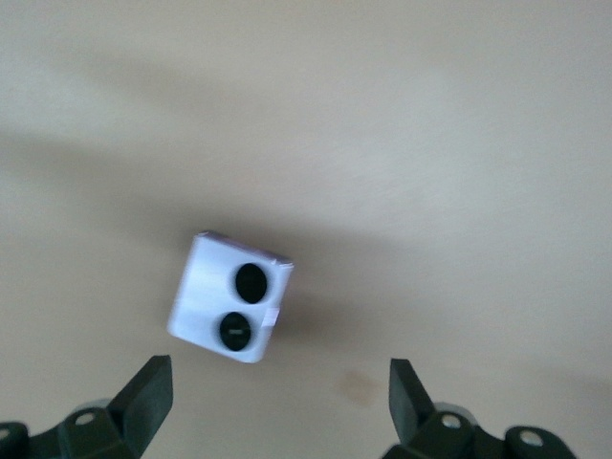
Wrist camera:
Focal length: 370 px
the phone at <229, 297> left or right of hand:
left
TCP approach offset of the phone at <229, 297> (inches):
4
